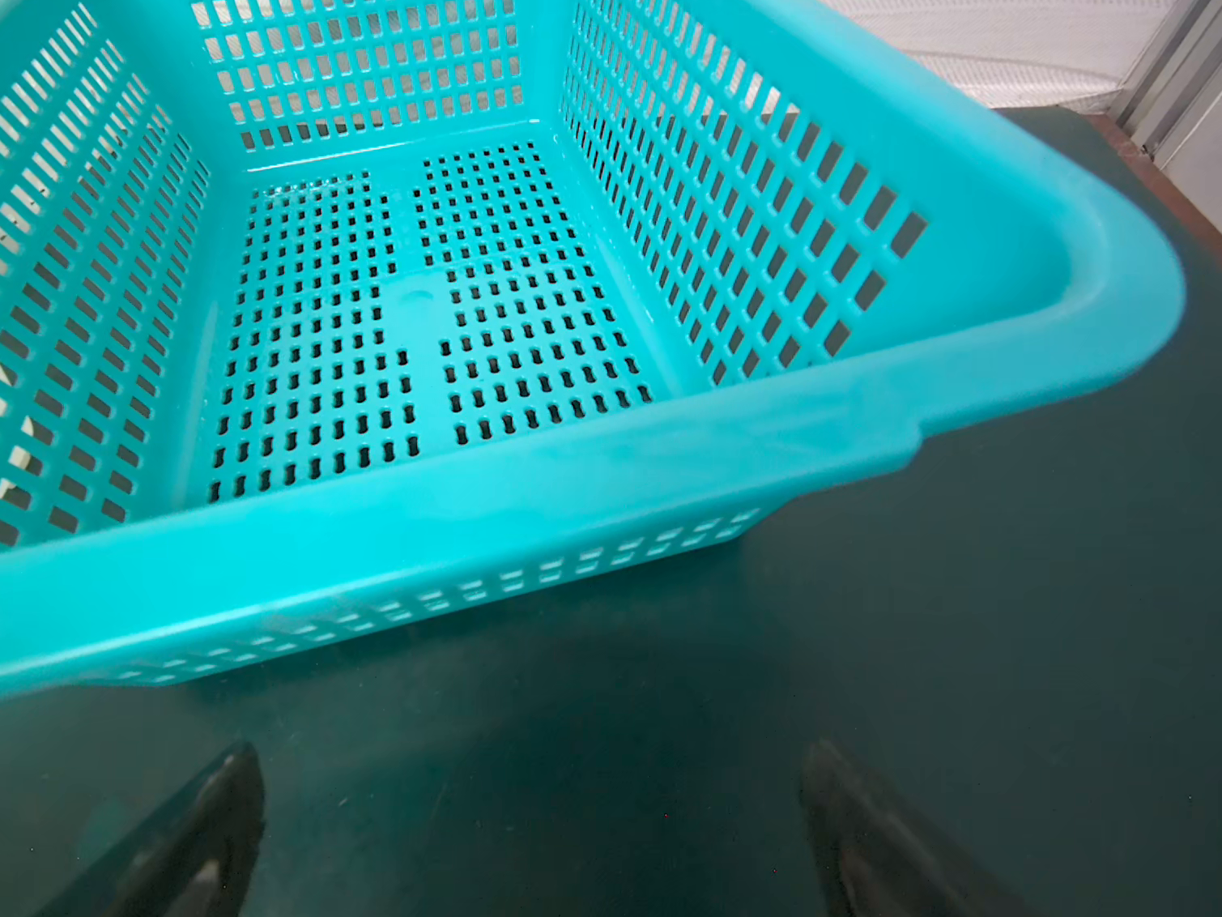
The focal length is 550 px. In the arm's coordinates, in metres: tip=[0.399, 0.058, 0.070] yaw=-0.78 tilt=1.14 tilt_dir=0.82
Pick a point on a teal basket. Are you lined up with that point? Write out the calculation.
Teal basket: at (265, 325)
Going straight down, the gripper lands at: (541, 820)
Error right in the picture: about -0.123 m
Error up in the picture: about 0.185 m
Picture right, in the arm's axes = (cos(yaw), sin(yaw)) = (cos(-0.78), sin(-0.78)) = (0.711, -0.703)
Picture up, in the arm's axes = (-sin(yaw), cos(yaw)) = (0.703, 0.711)
Move = error right * picture right + error up * picture up = -0.123 * (0.711, -0.703) + 0.185 * (0.703, 0.711) = (0.043, 0.218) m
New position = tip + move = (0.399, 0.058) + (0.043, 0.218) = (0.442, 0.276) m
Distance to move = sqrt(0.043^2 + 0.218^2) = 0.222 m
Lined up (within 0.02 m)? 0.222 >= 0.02, so no
